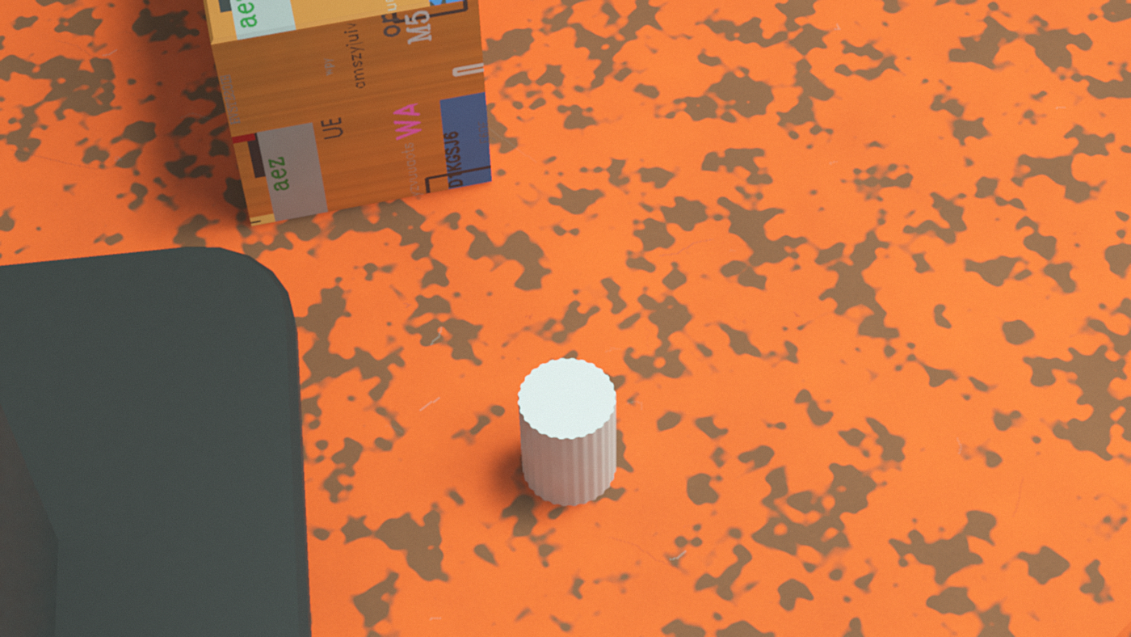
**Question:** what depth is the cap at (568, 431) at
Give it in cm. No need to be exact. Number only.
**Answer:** 46

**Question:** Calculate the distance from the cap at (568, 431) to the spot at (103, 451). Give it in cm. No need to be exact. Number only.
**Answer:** 11

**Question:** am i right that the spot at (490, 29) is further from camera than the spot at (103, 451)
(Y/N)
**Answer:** Y.

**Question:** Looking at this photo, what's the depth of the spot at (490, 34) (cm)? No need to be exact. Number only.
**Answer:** 57

